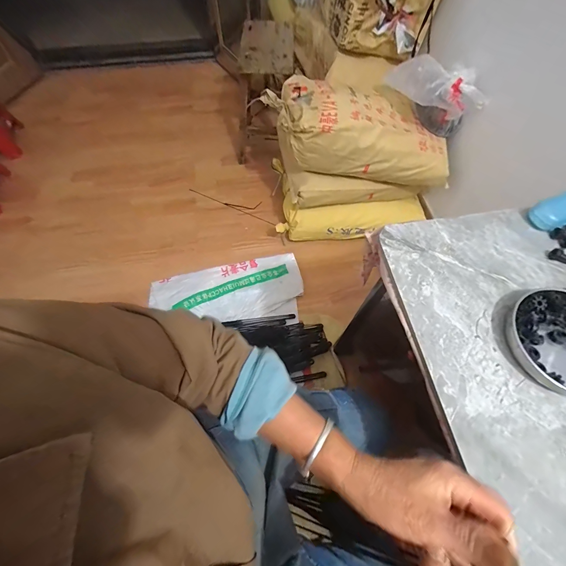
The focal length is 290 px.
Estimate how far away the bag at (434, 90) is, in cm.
97.7
